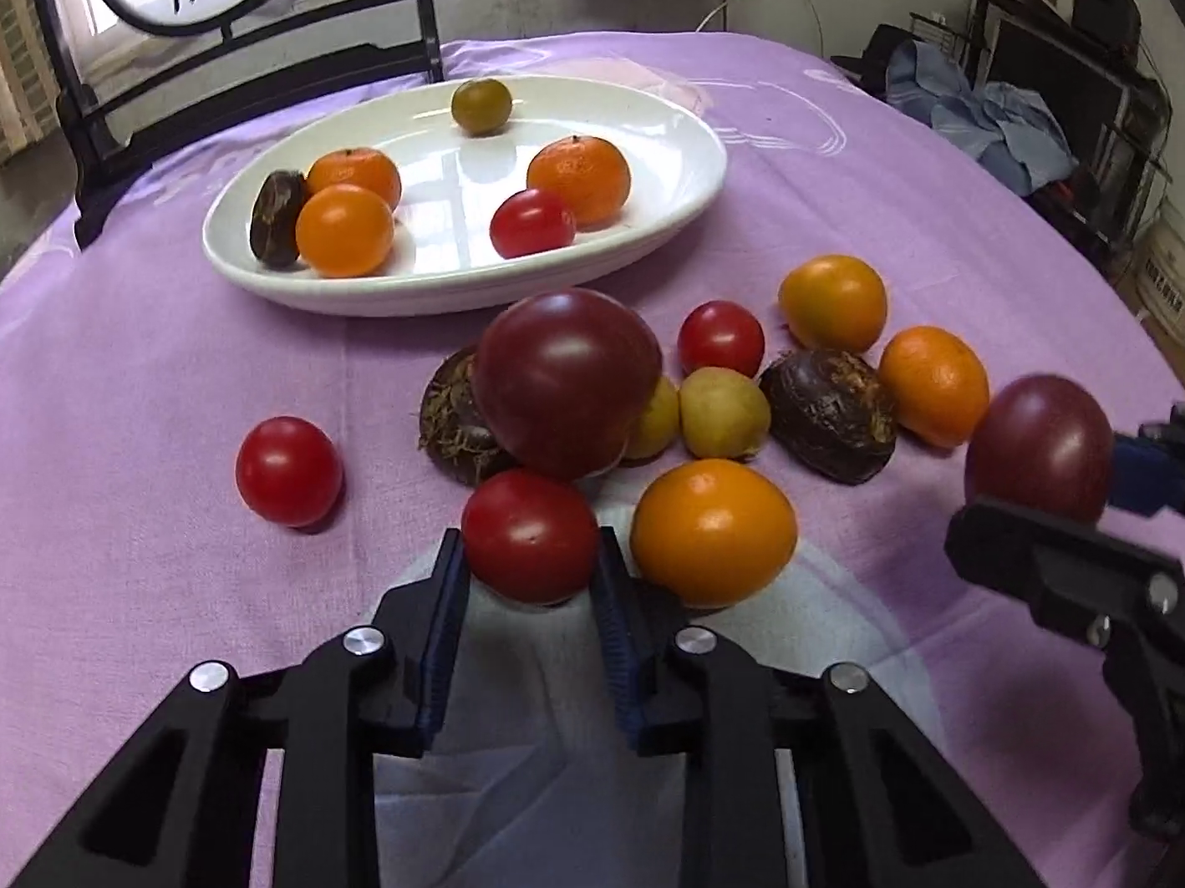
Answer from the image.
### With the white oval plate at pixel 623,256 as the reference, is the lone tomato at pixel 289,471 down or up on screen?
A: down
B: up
A

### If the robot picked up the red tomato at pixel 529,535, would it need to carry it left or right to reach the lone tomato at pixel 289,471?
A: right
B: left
B

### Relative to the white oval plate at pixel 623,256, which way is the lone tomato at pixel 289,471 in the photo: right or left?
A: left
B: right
A

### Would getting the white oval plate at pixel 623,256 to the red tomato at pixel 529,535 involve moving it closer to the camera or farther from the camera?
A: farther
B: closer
B

